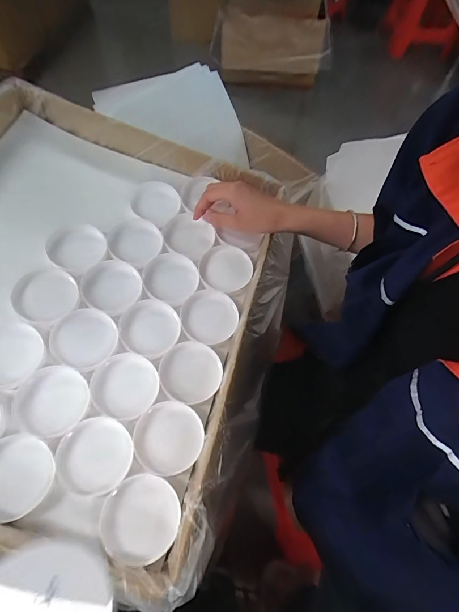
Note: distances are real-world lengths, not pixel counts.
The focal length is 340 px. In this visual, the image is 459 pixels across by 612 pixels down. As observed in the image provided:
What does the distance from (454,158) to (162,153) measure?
446mm

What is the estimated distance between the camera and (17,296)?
0.42 metres

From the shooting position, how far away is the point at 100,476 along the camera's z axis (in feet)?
1.21

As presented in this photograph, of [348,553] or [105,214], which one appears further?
[105,214]

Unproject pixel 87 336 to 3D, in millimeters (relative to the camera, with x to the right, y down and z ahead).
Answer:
(-179, 39, 432)

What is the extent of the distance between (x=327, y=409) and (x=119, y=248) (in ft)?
1.26

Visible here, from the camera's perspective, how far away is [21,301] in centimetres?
42.1

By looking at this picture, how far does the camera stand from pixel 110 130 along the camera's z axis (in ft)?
1.79

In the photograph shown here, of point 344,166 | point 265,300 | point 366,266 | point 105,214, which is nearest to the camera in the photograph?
point 366,266

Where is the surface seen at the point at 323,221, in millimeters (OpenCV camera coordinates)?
(129, -115, 467)

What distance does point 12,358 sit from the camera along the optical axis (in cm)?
40.1

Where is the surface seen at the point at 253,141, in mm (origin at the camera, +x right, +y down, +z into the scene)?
(87, -598, 1245)

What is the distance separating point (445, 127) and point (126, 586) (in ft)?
1.51

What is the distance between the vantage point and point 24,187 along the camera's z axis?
0.51 metres

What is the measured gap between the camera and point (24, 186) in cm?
51.1

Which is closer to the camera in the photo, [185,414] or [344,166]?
[185,414]

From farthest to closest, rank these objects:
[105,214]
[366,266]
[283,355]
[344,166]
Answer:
[344,166] > [283,355] > [105,214] > [366,266]

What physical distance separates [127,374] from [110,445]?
0.08m

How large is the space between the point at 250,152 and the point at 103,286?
1000 mm

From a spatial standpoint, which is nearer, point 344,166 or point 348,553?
point 348,553

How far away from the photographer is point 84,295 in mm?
446

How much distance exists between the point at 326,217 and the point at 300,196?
704 mm

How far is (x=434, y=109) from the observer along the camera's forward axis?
0.911 feet
